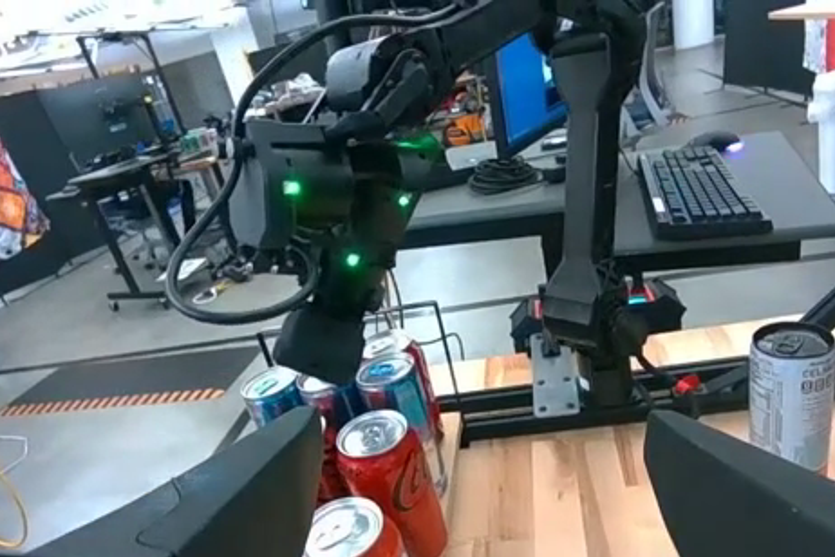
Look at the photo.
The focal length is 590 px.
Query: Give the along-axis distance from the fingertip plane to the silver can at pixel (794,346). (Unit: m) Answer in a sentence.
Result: The axial distance from the jaws to the silver can at pixel (794,346) is 0.305 m.
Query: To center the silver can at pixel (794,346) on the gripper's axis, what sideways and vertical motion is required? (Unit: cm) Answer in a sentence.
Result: In the tool frame, pointing the fingers straight at the silver can at pixel (794,346) calls for a shift of 25.7 cm to the right and 10.2 cm down.
